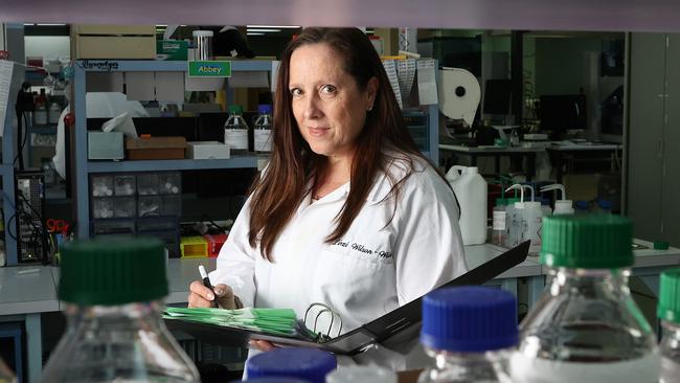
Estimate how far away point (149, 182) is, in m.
3.652
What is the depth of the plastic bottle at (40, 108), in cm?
835.2
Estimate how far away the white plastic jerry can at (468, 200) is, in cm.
384.2
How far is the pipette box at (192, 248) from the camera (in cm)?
365.0
